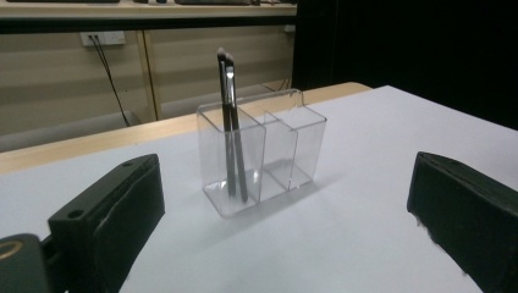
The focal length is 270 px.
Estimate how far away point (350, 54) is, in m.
1.400
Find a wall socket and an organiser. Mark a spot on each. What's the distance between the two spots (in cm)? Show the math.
Wall socket: pixel (110, 38), depth ≈ 118.3 cm
Organiser: pixel (275, 141), depth ≈ 25.3 cm
Gap across the image ≈ 83.7 cm
Depth gap = 118.3 - 25.3 = 93.0 cm
Straight-line distance = √(gap across the image² + depth gap²) = √(83.7² + 93.0²) = 125.1 cm
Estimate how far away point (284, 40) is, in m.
1.808
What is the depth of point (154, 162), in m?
0.086
